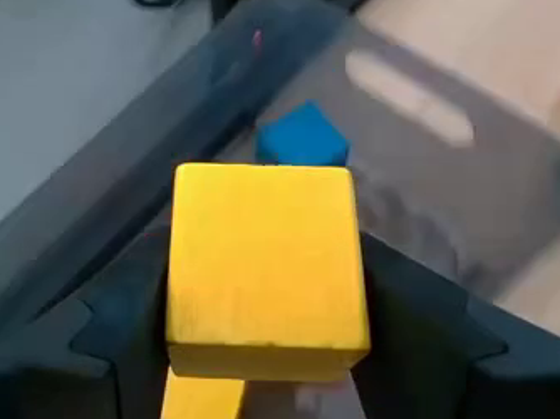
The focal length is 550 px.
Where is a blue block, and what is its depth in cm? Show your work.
Location: (300, 136)
Endpoints: (257, 133), (341, 133)
Span in the image = 341 - 257 = 84 px
Physical span ≈ 3.7 cm
Depth = focal length * physical span / span in the image = 550 * 3.7 / 84 = 24.2 cm
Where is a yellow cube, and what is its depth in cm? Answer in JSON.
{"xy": [264, 265], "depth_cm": 8.3}
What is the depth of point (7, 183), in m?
1.231
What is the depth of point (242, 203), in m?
0.088
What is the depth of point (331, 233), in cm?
8.5
